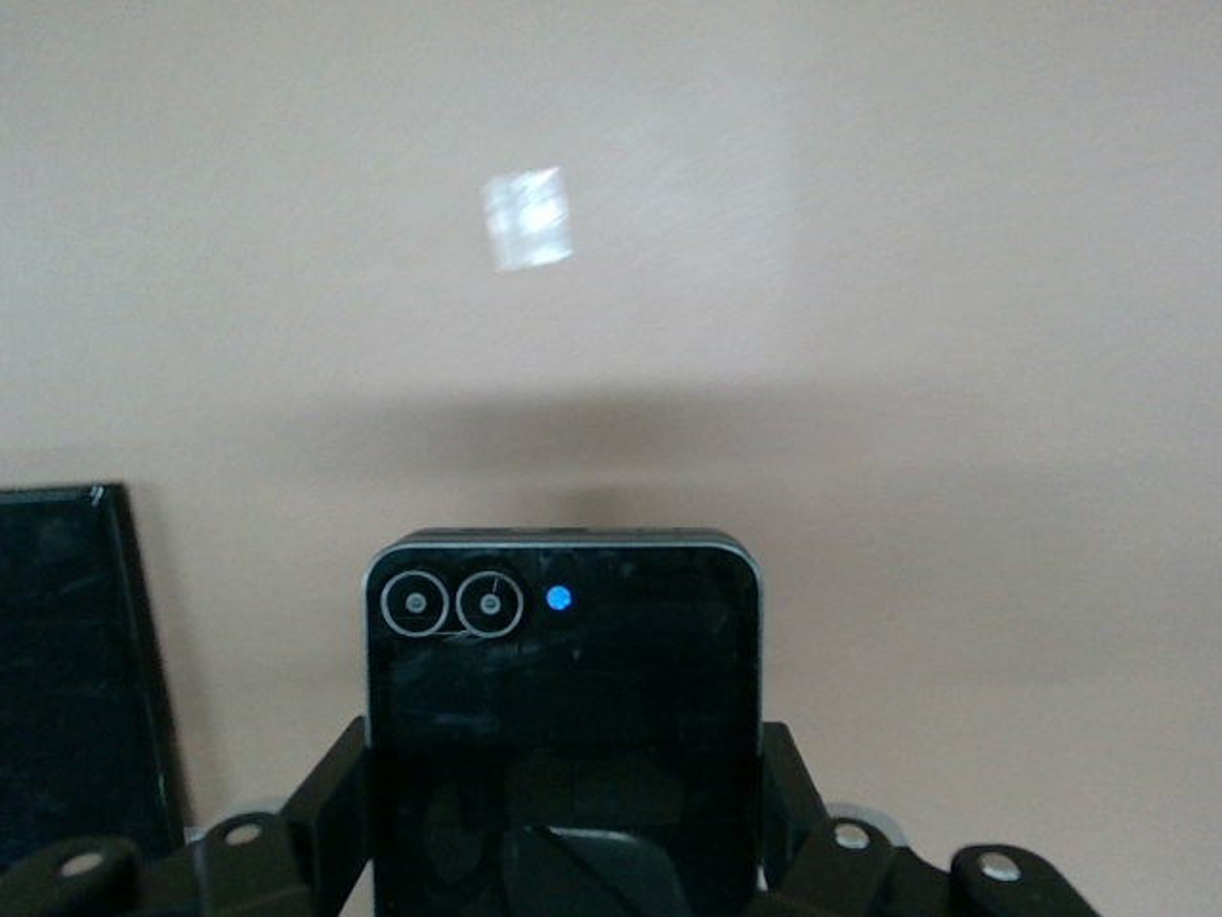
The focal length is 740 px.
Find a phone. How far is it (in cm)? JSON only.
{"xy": [566, 726], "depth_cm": 13.2}
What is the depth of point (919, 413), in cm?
27.4
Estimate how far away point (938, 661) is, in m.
0.29
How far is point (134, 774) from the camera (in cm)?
28.6
